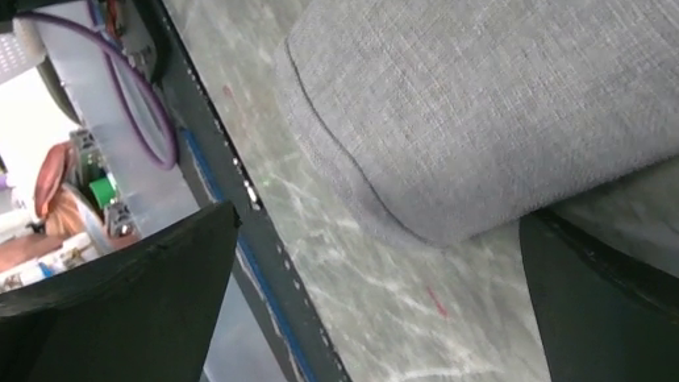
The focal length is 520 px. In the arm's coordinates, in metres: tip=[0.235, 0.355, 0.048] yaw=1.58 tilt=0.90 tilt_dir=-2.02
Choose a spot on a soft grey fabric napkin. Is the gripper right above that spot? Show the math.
Soft grey fabric napkin: pixel (544, 16)
Where the gripper would land: (392, 208)
Error right in the picture ≈ 0.039 m
Error up in the picture ≈ 0.064 m
Picture right, in the arm's axes = (cos(yaw), sin(yaw)) = (cos(1.58), sin(1.58)) = (-0.009, 1.000)
Picture up, in the arm's axes = (-sin(yaw), cos(yaw)) = (-1.000, -0.009)
Move = error right × picture right + error up × picture up = 0.039 × (-0.009, 1.000) + 0.064 × (-1.000, -0.009) = (-0.064, 0.038) m
Goal = tip + move = (0.235, 0.355) + (-0.064, 0.038) = (0.171, 0.393) m
Distance to move = √((-0.064)² + 0.038²) = 0.074 m
Lined up (within 0.02 m)? 0.074 ≥ 0.02, so no
